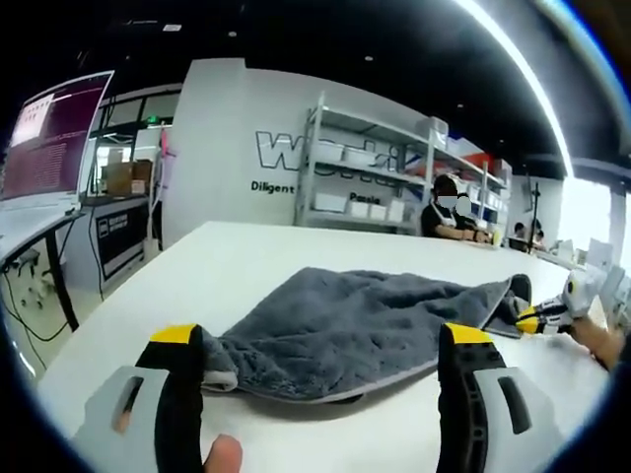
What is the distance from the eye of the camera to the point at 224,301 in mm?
279

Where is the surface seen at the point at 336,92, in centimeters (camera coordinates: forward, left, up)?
(241.5, -24.7, 202.0)

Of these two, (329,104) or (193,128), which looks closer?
(193,128)

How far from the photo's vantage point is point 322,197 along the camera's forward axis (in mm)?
2381

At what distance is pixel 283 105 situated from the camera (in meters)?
2.272

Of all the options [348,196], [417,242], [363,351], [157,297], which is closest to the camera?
[363,351]

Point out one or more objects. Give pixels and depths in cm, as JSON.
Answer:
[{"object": "white wall", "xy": [222, 148], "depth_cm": 213.6}]

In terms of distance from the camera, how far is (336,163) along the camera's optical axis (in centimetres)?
204.3

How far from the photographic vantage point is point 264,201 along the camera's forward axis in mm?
2493

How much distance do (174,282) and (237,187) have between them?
7.454ft

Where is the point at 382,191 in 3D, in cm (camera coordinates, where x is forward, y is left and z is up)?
(291.6, -92.0, 65.7)

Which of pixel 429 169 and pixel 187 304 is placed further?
pixel 429 169

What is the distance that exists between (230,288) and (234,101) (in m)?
2.600

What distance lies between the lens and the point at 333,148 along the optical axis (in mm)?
2285

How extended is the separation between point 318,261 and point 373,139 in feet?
9.014

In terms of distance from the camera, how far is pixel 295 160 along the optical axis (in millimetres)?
2488

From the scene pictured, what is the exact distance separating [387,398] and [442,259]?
674 mm

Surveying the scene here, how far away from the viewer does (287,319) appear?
0.217 m
